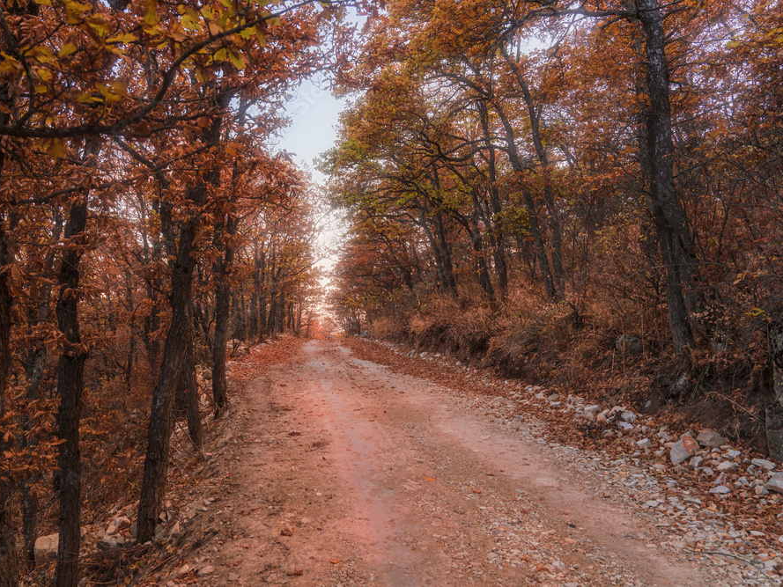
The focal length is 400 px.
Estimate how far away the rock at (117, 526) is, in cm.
529.7
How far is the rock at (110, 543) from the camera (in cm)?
508.2
